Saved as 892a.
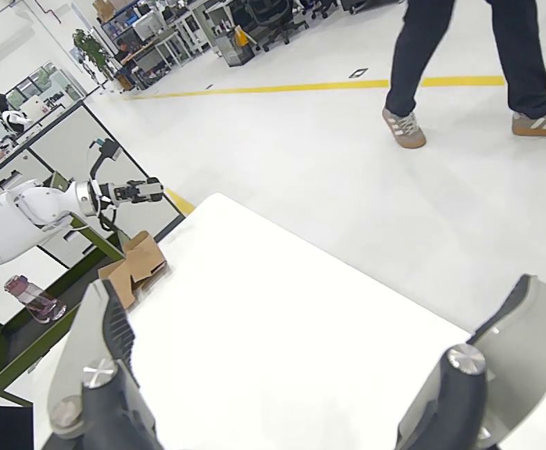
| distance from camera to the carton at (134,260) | 71 centimetres |
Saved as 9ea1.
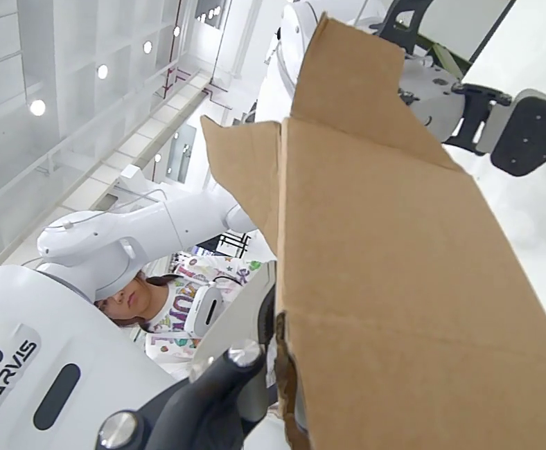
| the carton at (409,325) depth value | 7 centimetres |
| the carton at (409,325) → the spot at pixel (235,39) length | 737 centimetres |
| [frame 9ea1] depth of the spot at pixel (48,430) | 32 centimetres |
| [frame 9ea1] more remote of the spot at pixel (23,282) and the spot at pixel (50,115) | the spot at pixel (50,115) |
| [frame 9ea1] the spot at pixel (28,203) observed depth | 495 centimetres |
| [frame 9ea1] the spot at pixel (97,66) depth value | 532 centimetres |
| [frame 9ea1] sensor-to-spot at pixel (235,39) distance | 648 centimetres |
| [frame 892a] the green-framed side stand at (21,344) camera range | 106 centimetres |
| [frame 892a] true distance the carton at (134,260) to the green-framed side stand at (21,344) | 71 centimetres |
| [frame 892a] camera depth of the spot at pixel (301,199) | 179 centimetres |
